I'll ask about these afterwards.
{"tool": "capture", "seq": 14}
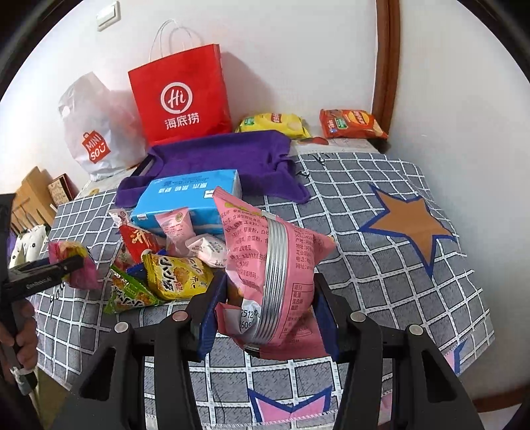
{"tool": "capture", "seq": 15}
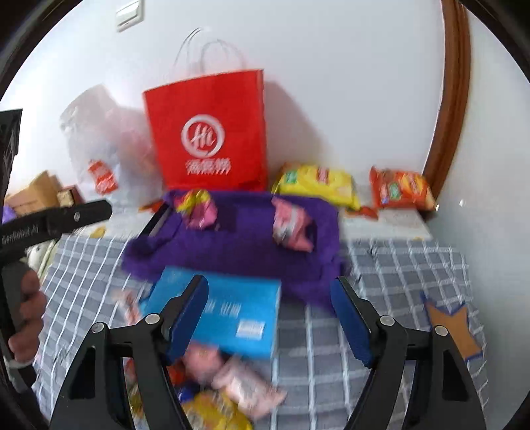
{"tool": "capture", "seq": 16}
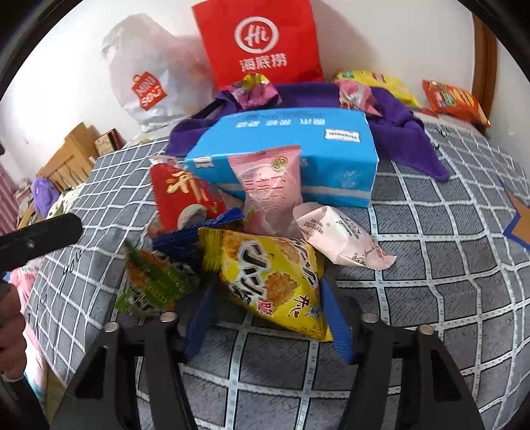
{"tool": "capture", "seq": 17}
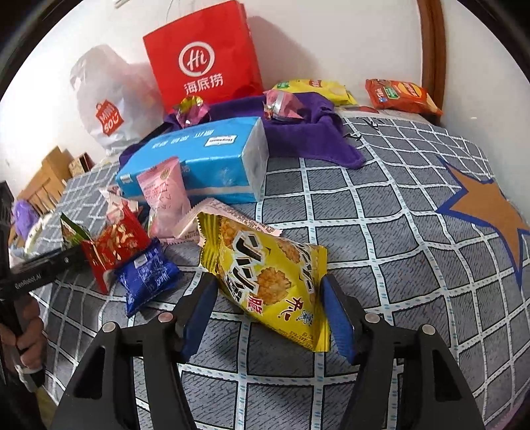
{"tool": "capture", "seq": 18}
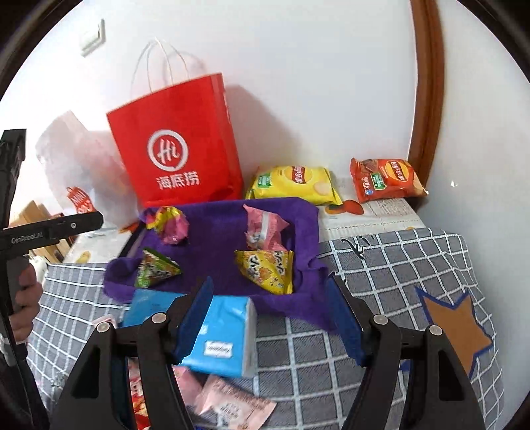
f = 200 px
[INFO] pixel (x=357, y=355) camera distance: 2.3 inches
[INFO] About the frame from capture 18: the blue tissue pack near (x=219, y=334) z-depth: 6.6 inches
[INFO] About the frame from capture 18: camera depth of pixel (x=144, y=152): 13.0 inches
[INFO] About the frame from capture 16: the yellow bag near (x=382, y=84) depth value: 11.8 inches
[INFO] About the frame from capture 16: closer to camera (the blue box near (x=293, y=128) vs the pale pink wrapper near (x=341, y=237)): The pale pink wrapper
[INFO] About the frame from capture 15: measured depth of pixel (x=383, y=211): 16.3 inches
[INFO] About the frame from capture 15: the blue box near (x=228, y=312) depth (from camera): 7.7 inches
